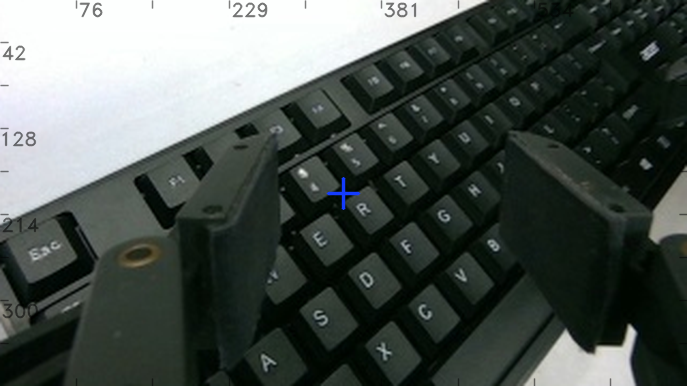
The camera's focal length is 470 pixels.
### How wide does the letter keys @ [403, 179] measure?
0.015 metres.

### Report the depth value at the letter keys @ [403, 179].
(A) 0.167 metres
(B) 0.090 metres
A

